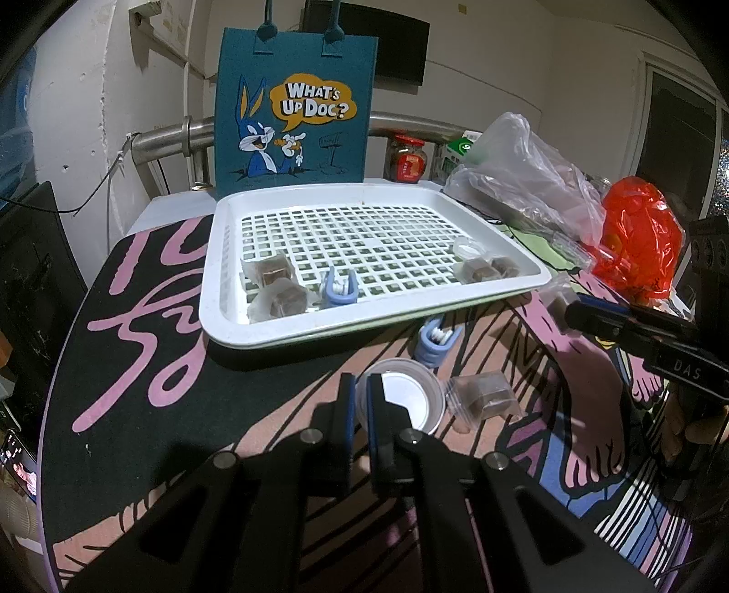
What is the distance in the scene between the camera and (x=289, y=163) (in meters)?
0.410

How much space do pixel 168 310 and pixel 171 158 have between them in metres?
0.624

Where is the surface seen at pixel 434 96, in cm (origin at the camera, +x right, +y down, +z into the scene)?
(48.4, -139.7, 141.8)

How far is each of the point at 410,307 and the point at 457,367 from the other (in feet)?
0.194

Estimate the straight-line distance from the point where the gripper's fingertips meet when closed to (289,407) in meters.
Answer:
0.051

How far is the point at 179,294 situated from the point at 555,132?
111.99 inches

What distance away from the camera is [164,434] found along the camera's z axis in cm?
12.1

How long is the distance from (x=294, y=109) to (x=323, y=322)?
0.395 m

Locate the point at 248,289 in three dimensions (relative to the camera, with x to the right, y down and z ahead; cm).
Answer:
(-8.9, -1.5, 20.9)

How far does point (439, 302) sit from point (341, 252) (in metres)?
0.123

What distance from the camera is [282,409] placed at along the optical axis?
0.491 ft

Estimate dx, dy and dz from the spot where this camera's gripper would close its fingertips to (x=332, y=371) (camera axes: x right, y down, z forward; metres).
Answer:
(-0.018, 0.005, 0.044)

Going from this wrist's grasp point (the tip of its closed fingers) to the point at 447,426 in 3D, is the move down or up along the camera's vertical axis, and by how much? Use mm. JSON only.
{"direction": "down", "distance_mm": 36}

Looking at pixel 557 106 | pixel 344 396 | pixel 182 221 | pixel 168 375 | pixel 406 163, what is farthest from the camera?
pixel 557 106

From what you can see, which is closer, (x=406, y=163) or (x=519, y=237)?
(x=519, y=237)

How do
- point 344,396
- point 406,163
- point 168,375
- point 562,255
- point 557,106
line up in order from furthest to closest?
point 557,106
point 406,163
point 562,255
point 168,375
point 344,396

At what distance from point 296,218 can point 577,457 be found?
14.27 inches

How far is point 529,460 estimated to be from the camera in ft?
0.432

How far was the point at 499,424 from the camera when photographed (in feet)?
0.502

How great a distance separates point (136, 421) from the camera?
12.0 centimetres

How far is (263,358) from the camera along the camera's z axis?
175 millimetres

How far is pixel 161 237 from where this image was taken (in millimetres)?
278

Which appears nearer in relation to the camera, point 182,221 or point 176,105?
point 182,221

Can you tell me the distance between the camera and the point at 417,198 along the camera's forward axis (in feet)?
1.319

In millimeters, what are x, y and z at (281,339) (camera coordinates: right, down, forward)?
(-43, 17, 147)

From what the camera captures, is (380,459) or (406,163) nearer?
(380,459)

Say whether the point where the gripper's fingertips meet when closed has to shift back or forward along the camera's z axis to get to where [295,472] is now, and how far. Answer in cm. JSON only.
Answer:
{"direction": "back", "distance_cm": 6.7}
